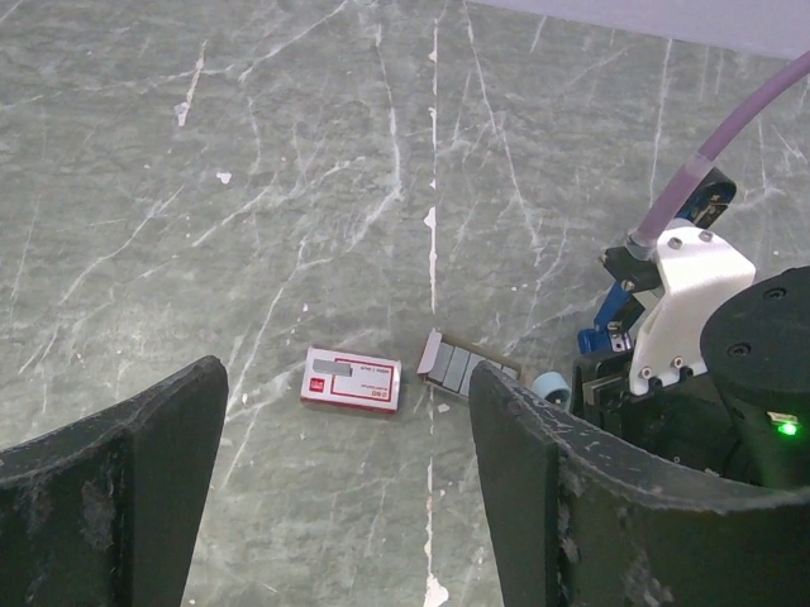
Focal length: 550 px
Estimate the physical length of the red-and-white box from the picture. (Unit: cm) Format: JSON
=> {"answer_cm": 6.9}
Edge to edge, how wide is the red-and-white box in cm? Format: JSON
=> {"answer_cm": 3.7}
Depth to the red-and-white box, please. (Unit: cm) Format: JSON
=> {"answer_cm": 39.0}
